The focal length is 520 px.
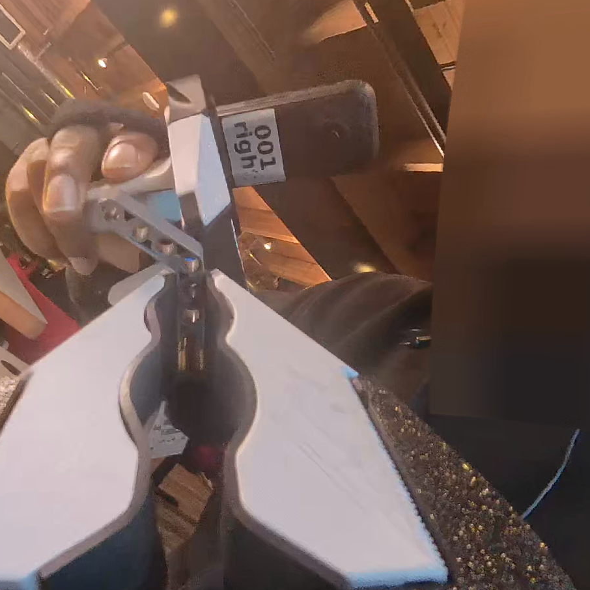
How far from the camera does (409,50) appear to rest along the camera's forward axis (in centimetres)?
334.3

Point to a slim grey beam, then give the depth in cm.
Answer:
[144,227], 14.9 cm

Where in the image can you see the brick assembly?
[187, 315]

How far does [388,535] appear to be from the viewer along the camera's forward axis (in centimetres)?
7.0

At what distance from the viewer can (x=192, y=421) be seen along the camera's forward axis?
0.493 ft

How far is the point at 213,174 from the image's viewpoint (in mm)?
177

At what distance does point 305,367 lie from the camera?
0.100m

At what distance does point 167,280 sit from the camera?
0.403ft

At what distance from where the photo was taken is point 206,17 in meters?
3.896
